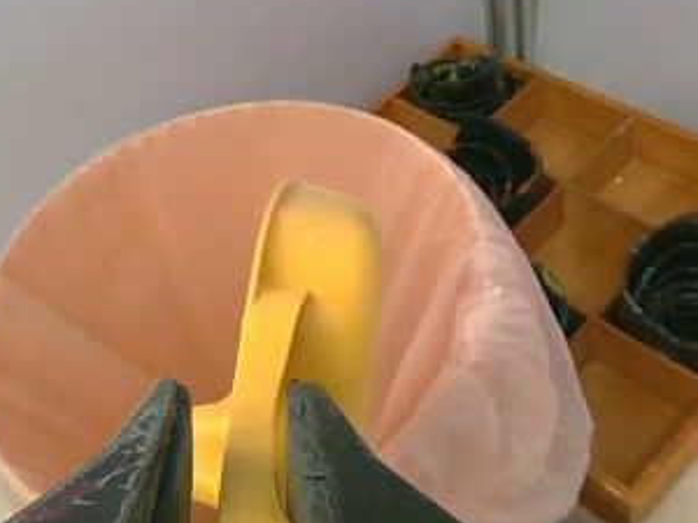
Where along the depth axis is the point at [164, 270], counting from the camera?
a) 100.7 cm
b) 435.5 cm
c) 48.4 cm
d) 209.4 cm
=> c) 48.4 cm
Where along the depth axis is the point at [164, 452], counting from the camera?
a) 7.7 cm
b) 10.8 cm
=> b) 10.8 cm
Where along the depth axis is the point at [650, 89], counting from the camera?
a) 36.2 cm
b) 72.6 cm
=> b) 72.6 cm
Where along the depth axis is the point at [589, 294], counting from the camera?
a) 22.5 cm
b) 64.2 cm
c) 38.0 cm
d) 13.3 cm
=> b) 64.2 cm
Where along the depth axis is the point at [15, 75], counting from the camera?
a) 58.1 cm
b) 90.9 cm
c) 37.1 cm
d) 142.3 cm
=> a) 58.1 cm
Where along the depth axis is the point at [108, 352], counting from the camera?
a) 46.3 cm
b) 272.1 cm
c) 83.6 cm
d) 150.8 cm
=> a) 46.3 cm
